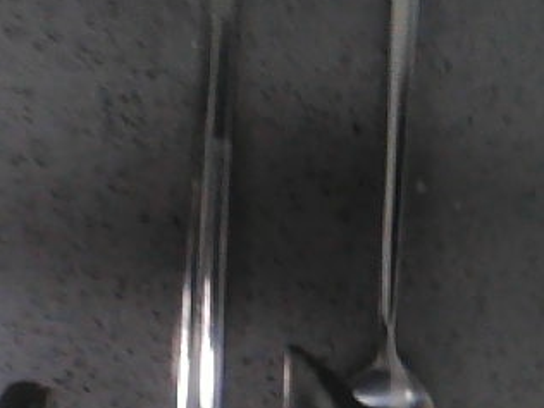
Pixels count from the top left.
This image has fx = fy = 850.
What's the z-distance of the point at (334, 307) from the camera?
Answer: 25.4 cm or so.
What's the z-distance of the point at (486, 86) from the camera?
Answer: 26.5 cm or so.
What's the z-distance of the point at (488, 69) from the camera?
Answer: 26.5 cm or so.
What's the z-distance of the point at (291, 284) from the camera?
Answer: 25.0 cm or so.
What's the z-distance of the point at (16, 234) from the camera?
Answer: 22.6 cm or so.
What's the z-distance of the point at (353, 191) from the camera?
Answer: 25.4 cm or so.
